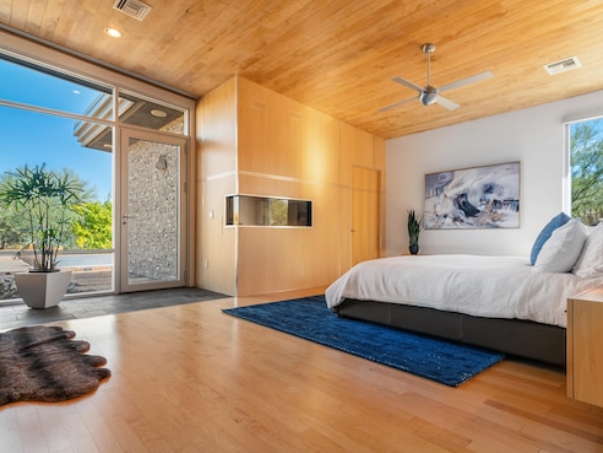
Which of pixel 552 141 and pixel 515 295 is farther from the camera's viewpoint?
pixel 552 141

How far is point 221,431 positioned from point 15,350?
1893 mm

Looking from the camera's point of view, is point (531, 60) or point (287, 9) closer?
point (287, 9)

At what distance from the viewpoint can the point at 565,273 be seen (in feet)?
7.81

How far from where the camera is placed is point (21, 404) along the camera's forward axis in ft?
5.32

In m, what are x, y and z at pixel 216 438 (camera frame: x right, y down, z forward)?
(-0.36, 0.89, 1.38)

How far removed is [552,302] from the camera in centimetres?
222

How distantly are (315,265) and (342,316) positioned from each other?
7.28 feet

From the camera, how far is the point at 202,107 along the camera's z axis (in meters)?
5.41

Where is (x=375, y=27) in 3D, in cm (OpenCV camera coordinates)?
(73, -198, 355)

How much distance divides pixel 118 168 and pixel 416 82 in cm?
428

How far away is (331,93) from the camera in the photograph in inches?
204

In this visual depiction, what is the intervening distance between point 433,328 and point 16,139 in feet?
16.4

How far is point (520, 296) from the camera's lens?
92.3 inches

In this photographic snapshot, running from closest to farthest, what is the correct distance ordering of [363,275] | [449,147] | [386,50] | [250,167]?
[363,275], [386,50], [250,167], [449,147]

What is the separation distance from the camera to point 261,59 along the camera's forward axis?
13.9 ft

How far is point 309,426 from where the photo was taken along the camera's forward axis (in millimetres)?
1499

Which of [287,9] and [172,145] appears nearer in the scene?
[287,9]

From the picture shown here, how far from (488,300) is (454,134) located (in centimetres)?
459

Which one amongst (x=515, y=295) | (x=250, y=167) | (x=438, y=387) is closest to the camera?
(x=438, y=387)

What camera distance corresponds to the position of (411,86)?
12.7 feet

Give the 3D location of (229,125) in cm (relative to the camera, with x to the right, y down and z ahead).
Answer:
(-101, -140, 482)

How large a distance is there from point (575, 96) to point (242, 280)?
212 inches
